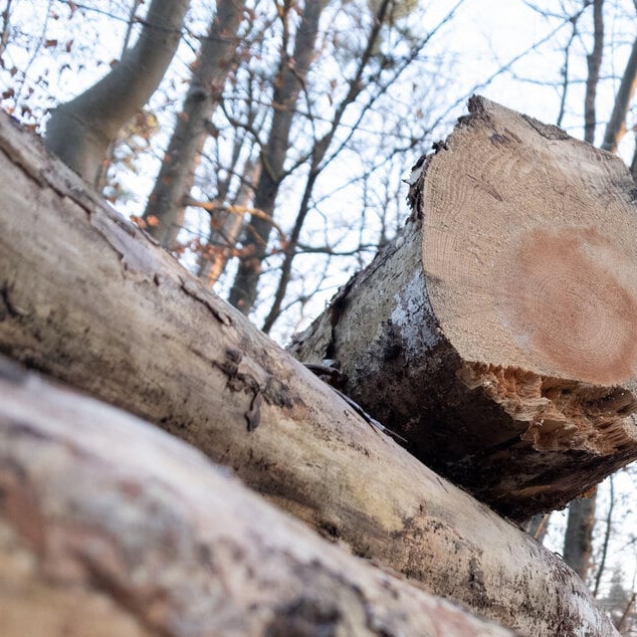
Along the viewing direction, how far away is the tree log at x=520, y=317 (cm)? About 94.0 cm from the camera.
